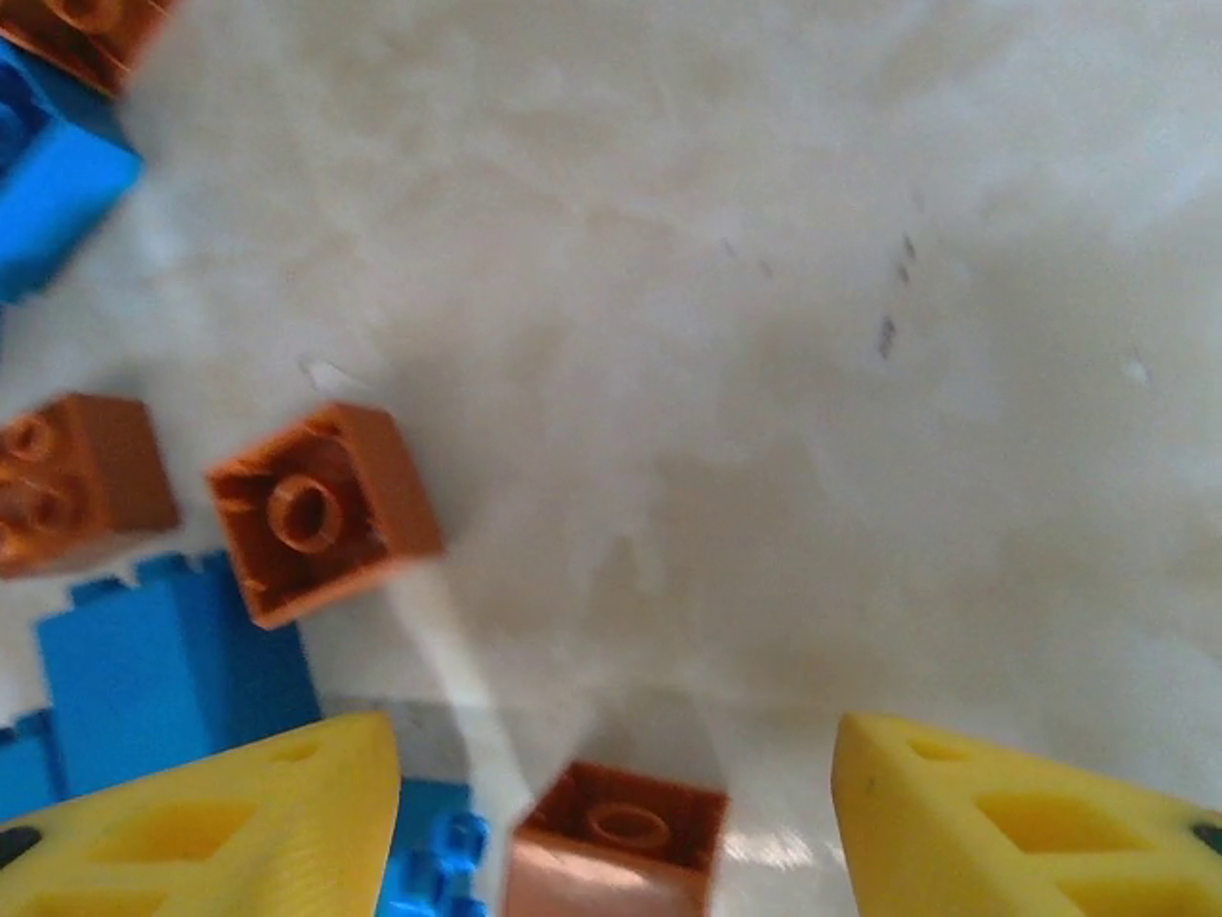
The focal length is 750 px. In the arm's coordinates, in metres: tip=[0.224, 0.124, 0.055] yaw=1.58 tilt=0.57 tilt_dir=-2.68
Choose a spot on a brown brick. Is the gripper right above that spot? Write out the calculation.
Brown brick: at (615, 841)
Where the gripper would land: (684, 669)
Error right in the picture ≈ -0.008 m
Error up in the picture ≈ -0.025 m
Picture right, in the arm's axes = (cos(yaw), sin(yaw)) = (cos(1.58), sin(1.58)) = (-0.009, 1.000)
Picture up, in the arm's axes = (-sin(yaw), cos(yaw)) = (-1.000, -0.009)
Move = error right × picture right + error up × picture up = -0.008 × (-0.009, 1.000) + (-0.025) × (-1.000, -0.009) = (0.025, -0.008) m
New position = tip + move = (0.224, 0.124) + (0.025, -0.008) = (0.249, 0.116) m
Length of the move = √(0.025² + (-0.008)²) = 0.026 m
Lined up (within 0.02 m)? 0.026 ≥ 0.02, so no
